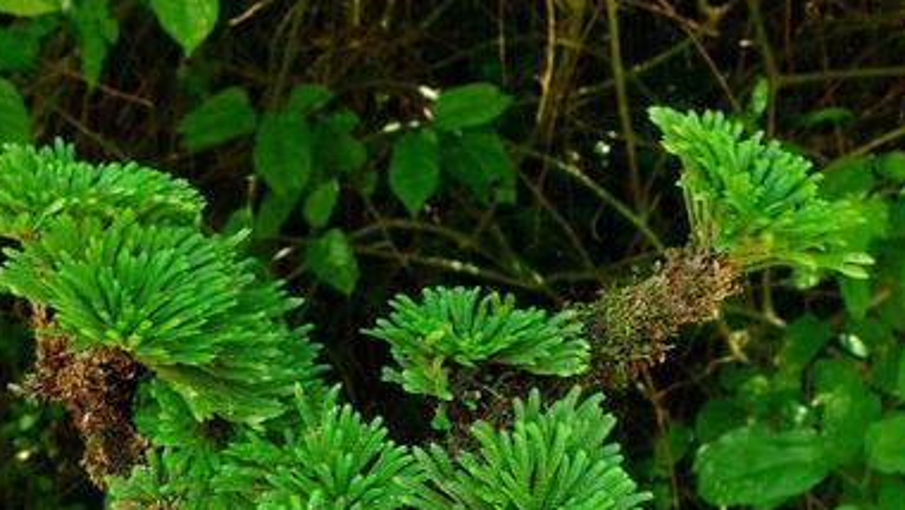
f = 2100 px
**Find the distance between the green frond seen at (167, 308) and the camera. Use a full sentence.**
The distance between the camera and the green frond seen at (167, 308) comes out to 48.3 centimeters.

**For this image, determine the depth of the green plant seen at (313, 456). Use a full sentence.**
The depth of the green plant seen at (313, 456) is 49.1 centimeters.

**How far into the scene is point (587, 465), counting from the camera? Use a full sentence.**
Point (587, 465) lies at roughly 48.1 centimeters from the camera.

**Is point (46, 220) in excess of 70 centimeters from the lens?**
nope

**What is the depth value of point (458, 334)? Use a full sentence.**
The scene depth at point (458, 334) is 51.0 centimeters.

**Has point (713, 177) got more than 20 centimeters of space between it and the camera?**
yep

